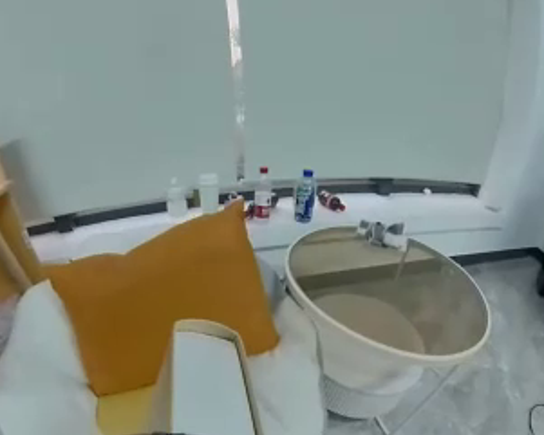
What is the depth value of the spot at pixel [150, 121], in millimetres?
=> 1029 millimetres
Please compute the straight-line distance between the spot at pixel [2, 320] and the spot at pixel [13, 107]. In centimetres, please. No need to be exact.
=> 84 centimetres
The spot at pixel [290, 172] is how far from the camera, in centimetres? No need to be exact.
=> 137 centimetres
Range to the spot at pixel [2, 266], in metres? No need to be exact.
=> 0.68 metres
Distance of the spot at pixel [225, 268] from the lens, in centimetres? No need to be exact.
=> 62 centimetres
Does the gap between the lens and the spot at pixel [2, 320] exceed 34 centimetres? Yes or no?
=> yes
